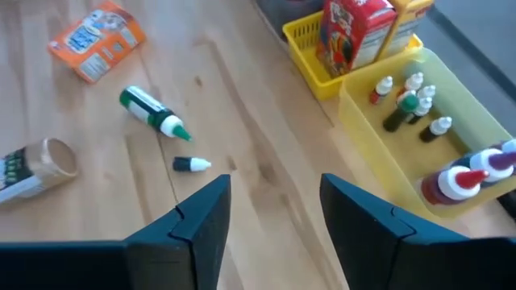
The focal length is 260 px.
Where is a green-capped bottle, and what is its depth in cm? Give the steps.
Location: (140, 104)
Edges: (149, 125), (163, 105)
Size in pixels = √((163 - 149)² + (125 - 105)²) = 24 px
Real size ≈ 3.2 cm
Distance = focal length × real size / size in pixels = 260 × 3.2 / 24 = 34.7 cm
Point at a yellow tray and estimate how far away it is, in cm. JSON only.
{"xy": [404, 159], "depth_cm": 33.5}
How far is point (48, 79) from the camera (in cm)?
41.9
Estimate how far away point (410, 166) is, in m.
0.33
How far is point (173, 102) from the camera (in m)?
0.39
